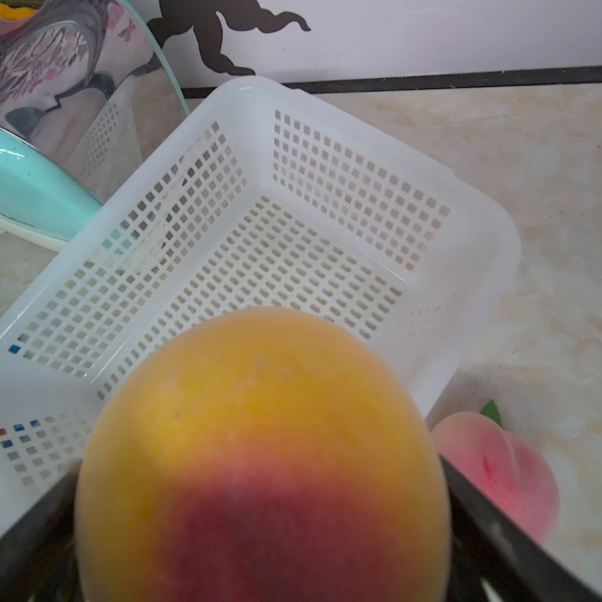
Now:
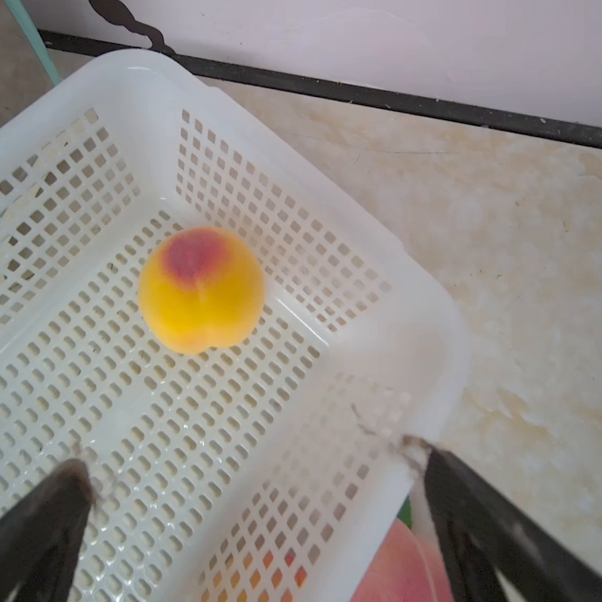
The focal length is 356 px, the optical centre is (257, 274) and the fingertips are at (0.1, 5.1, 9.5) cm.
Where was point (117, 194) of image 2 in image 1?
[231, 184]
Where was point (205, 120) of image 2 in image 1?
[292, 113]
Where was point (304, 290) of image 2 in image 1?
[381, 237]
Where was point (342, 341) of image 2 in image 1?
[418, 275]
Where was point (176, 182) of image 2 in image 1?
[273, 170]
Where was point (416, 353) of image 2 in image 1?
[476, 258]
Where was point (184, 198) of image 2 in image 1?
[279, 182]
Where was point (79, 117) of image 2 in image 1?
[208, 127]
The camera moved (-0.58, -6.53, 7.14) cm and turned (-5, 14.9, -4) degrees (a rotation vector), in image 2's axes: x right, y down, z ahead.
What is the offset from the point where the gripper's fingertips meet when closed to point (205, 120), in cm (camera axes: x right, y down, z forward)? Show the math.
In image 1: (292, 113)
Lens distortion: small, but non-square pixels can throw off triangulation
Depth by eye ≈ 21.5 cm
Right of the camera ≈ -3.1 cm
Down from the camera ≈ -8.7 cm
From the fingertips = (right, down, depth) − fingertips = (-3.1, -8.7, 21.5) − (0.1, 5.1, 9.5) = (-3.2, -13.8, 12.0) cm
Between the fingers? no
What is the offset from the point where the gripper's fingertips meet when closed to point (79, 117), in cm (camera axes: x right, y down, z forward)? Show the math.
In image 1: (208, 127)
Lens distortion: small, but non-square pixels can throw off triangulation
Depth by eye ≈ 20.9 cm
Right of the camera ≈ -10.5 cm
Down from the camera ≈ -8.6 cm
From the fingertips = (right, down, depth) − fingertips = (-10.5, -8.6, 20.9) − (0.1, 5.1, 9.5) = (-10.6, -13.7, 11.4) cm
Between the fingers? no
